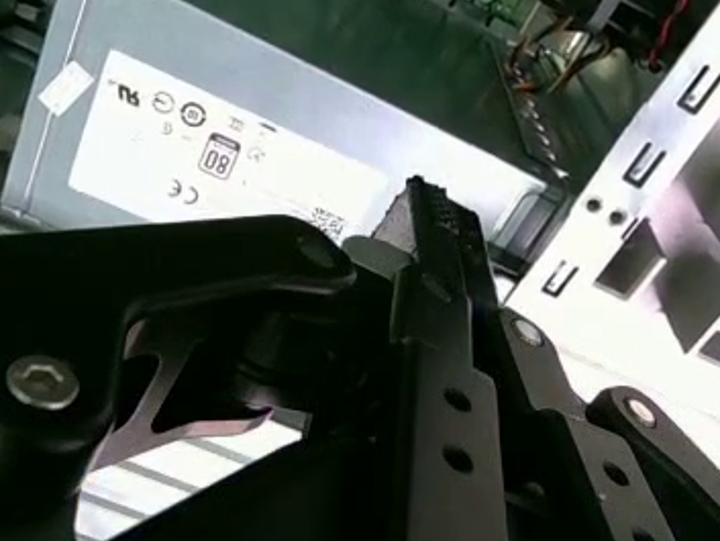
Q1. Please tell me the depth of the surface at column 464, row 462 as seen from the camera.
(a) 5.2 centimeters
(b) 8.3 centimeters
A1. (b)

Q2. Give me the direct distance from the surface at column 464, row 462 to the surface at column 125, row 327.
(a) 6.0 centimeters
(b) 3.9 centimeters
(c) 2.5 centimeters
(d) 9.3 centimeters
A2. (b)

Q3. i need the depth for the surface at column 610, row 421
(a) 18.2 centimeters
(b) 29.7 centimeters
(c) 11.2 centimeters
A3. (c)

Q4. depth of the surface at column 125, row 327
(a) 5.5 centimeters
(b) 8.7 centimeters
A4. (b)

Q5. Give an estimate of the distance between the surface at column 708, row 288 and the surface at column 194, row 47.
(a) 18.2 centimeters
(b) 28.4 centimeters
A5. (b)

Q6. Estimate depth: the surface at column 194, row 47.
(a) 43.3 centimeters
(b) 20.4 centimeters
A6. (b)

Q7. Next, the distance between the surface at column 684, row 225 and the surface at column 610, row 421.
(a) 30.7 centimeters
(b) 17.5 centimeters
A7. (a)

